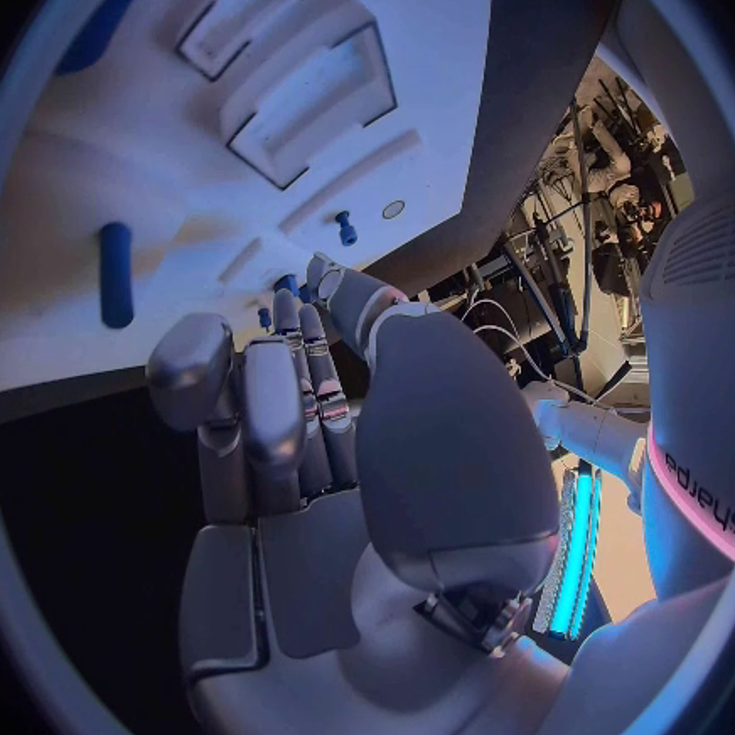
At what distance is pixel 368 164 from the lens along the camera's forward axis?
12.8cm

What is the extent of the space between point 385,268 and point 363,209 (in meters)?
0.176

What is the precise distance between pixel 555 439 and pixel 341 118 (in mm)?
552

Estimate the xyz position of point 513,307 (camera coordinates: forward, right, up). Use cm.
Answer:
(133.7, 99.7, 32.1)

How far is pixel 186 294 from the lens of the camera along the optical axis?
0.511 feet

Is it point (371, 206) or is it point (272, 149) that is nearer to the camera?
point (272, 149)

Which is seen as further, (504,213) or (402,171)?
(504,213)

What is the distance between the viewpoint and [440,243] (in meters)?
0.347

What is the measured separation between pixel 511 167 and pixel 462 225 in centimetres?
11.6

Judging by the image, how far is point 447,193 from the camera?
8.03 inches

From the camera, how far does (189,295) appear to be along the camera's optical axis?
160 mm

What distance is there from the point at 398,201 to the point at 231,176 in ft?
0.463

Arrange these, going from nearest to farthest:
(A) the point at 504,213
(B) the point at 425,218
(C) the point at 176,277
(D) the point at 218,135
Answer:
(D) the point at 218,135
(C) the point at 176,277
(B) the point at 425,218
(A) the point at 504,213

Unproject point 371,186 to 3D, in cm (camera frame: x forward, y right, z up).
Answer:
(14.8, 0.3, 10.8)

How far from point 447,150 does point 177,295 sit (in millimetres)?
244

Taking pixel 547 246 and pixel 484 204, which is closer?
pixel 484 204

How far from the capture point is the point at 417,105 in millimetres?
96

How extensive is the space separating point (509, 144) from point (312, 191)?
0.195m

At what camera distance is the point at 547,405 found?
0.386 metres

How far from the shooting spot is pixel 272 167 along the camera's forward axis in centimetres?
8.5

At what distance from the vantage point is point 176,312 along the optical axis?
166 mm

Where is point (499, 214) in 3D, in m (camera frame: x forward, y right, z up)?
(0.323, 0.233, 0.214)

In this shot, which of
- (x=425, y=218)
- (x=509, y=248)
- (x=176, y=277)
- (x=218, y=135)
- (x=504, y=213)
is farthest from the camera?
(x=509, y=248)
